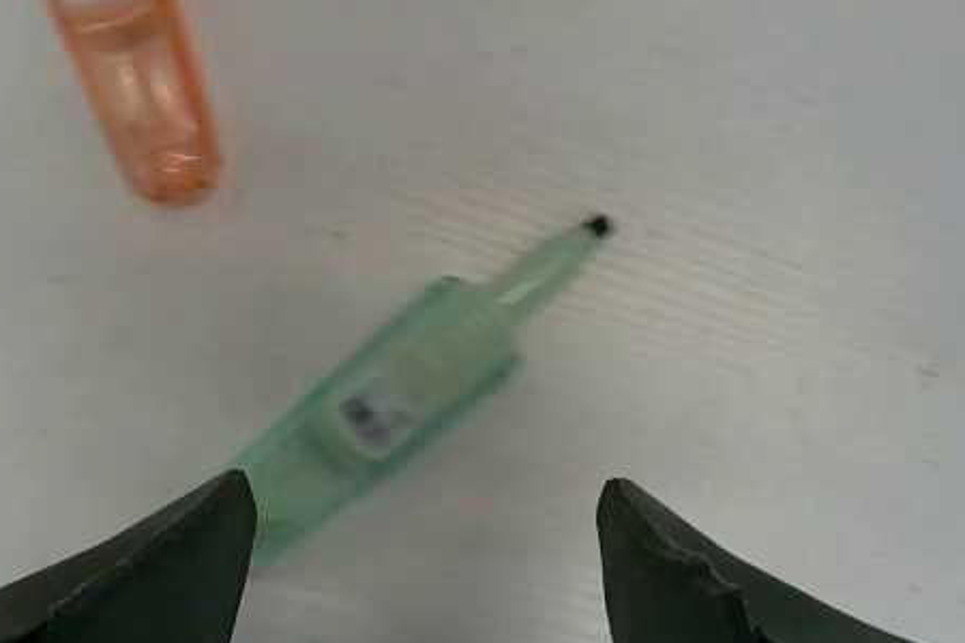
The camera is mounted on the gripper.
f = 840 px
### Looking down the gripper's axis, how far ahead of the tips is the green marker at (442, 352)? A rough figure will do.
43 mm

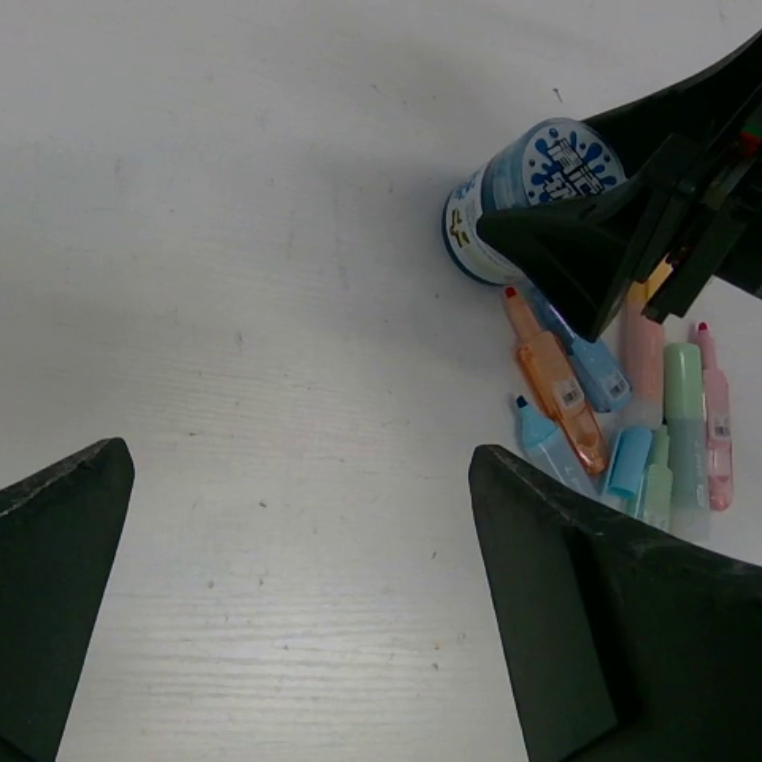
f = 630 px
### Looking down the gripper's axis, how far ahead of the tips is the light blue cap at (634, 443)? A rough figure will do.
116 mm

